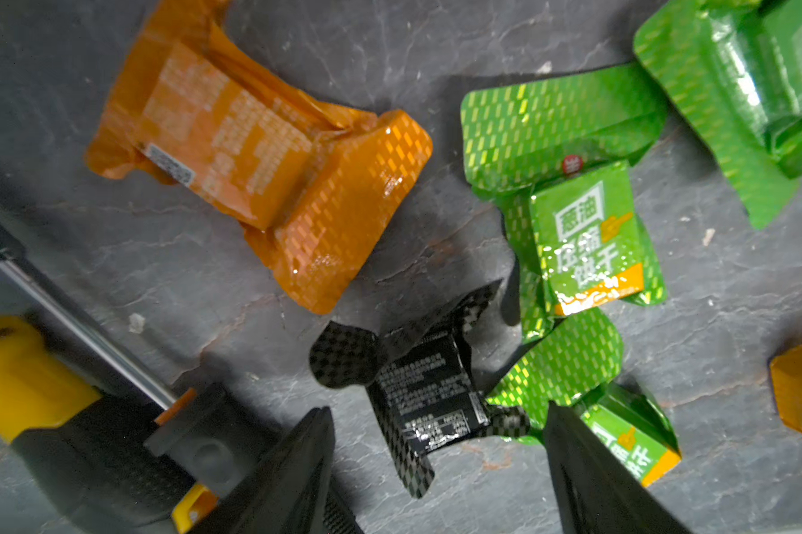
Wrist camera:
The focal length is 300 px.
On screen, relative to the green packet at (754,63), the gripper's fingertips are lower.
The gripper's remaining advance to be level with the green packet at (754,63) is 5cm.
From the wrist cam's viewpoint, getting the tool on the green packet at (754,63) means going up.
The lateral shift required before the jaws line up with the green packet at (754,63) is 10cm right.
